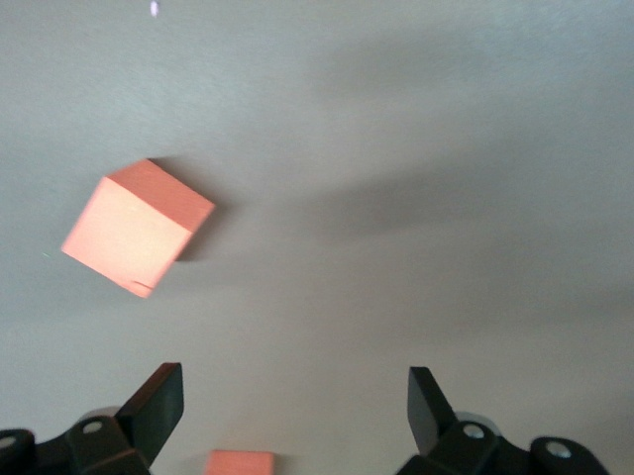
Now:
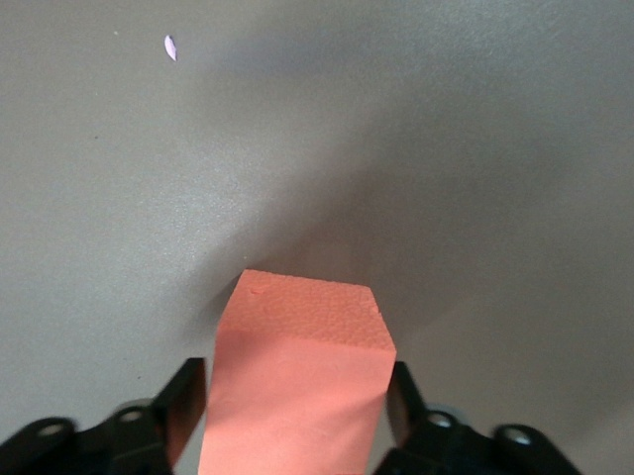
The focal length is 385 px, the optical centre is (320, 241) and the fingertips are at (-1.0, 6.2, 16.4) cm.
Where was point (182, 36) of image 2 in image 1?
[166, 4]
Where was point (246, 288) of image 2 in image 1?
[137, 168]
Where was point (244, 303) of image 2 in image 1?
[128, 173]
